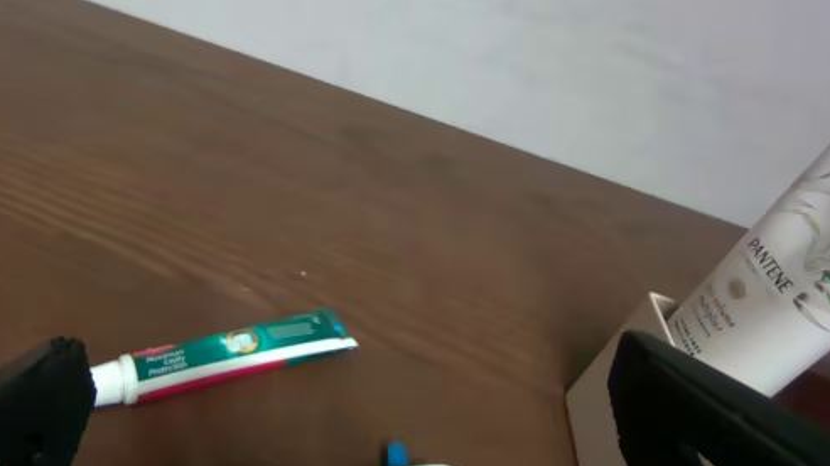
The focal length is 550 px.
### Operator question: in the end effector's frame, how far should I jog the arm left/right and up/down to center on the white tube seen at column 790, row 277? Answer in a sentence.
The gripper should go 18.2 centimeters to the right and 6.3 centimeters down.

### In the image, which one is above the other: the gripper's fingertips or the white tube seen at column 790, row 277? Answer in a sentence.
In the image, the white tube seen at column 790, row 277 is above the gripper's fingertips.

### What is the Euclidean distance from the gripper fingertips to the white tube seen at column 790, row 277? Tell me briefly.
approx 22.0 centimeters

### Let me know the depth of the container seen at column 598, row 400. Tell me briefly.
8.7 centimeters or so.

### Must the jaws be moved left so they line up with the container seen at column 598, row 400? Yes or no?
no

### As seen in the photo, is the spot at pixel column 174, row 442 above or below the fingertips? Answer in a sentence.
The spot at pixel column 174, row 442 appears below the fingertips in the photo.

